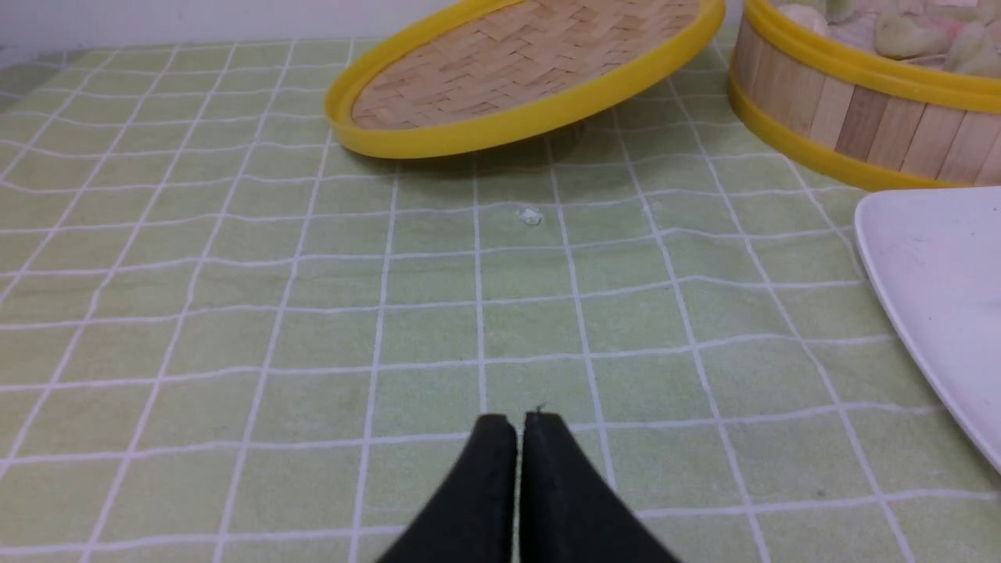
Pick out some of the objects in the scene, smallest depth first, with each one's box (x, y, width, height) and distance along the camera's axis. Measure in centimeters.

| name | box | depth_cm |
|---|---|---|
| white plate | [855, 187, 146, 285] | 34.8 |
| round wooden basket | [729, 0, 272, 191] | 39.2 |
| round wooden basket | [325, 0, 400, 159] | 50.3 |
| yellow wicker lid | [352, 0, 346, 129] | 51.3 |

